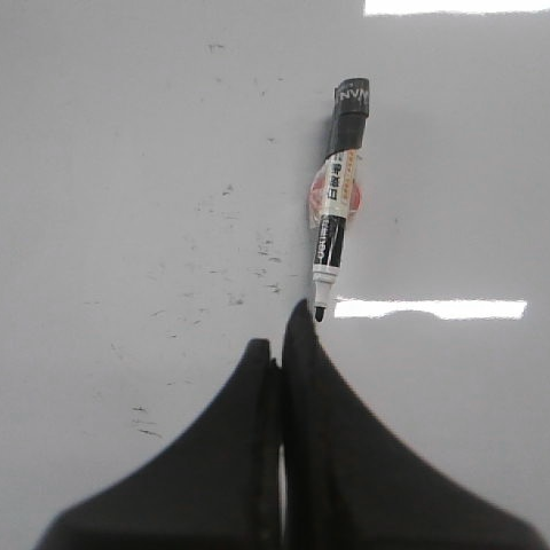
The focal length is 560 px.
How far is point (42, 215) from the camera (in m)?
0.34
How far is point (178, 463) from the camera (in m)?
0.07
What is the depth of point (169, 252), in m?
0.33
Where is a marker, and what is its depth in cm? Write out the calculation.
Pixel: (352, 92)
Edges: (321, 320), (355, 78)
Apparent size = sqrt((355 - 321)^2 + (320 - 78)^2) = 244 px
Real size ≈ 13.6 cm
Depth = focal length * real size / apparent size = 560 * 13.6 / 244 = 31.2 cm
